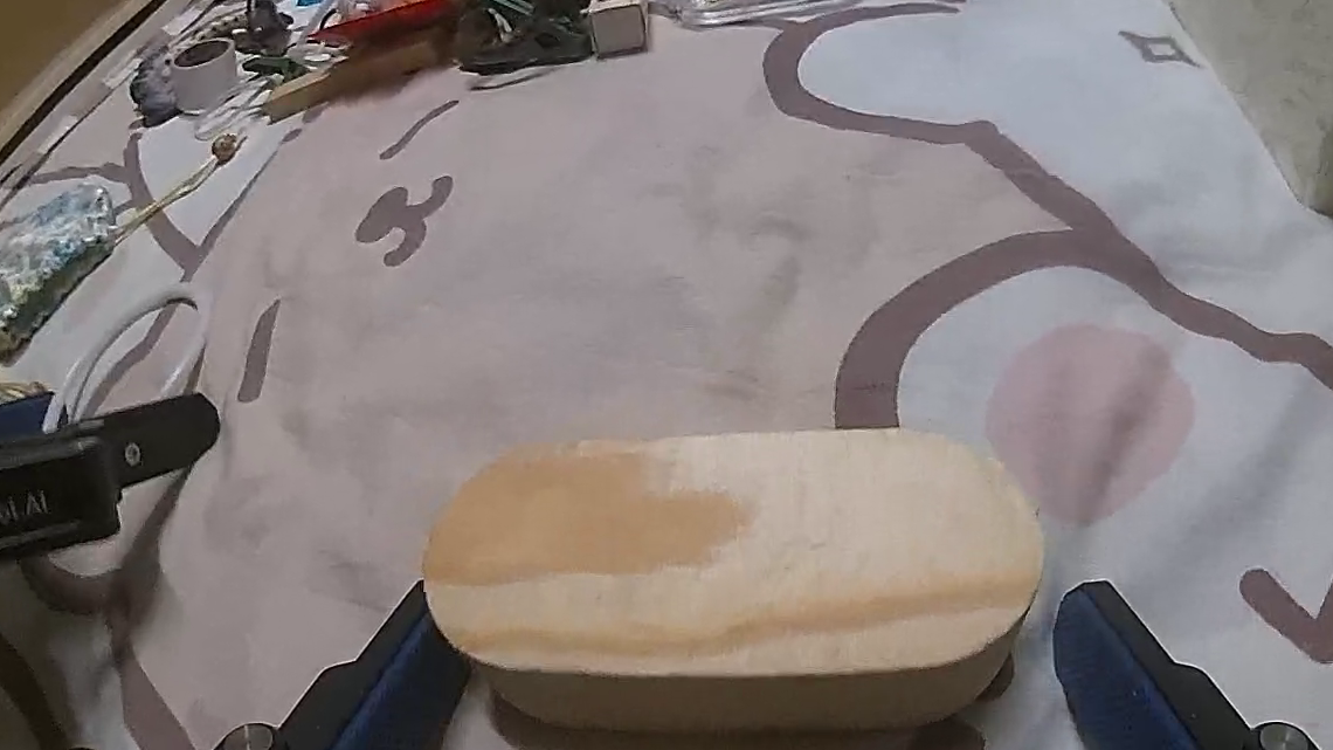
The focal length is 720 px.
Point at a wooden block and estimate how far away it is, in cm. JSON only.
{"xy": [733, 558], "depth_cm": 8.7}
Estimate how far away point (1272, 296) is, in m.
0.135
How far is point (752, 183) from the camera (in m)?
0.171
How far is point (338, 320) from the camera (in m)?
0.154
